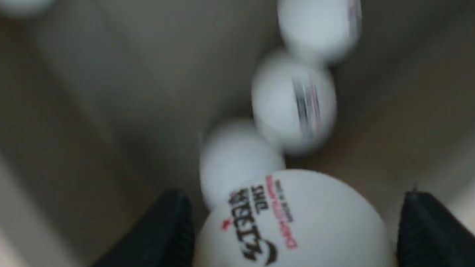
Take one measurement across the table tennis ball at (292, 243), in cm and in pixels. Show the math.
Actual size ≈ 3.4 cm
Opposite edges: (196, 243), (391, 243)
Apparent size = 391 - 196 = 195 px
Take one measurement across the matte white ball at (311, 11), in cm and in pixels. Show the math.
Actual size ≈ 4.0 cm
Opposite edges: (277, 11), (360, 11)
Apparent size = 360 - 277 = 83 px
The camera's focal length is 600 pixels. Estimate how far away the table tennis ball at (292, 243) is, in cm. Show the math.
Depth = focal length * actual size / apparent size = 600 * 3.4 / 195 = 10.5 cm
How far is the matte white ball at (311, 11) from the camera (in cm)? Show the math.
Depth = focal length * actual size / apparent size = 600 * 4.0 / 83 = 28.9 cm
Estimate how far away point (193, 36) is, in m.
0.299
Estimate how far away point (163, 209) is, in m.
0.105
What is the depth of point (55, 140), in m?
0.244
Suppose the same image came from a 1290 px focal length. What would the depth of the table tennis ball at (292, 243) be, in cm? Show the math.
Depth = focal length * actual size / apparent size = 1290 * 3.4 / 195 = 22.5 cm
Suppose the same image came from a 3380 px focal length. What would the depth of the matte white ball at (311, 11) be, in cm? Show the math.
Depth = focal length * actual size / apparent size = 3380 * 4.0 / 83 = 162.9 cm
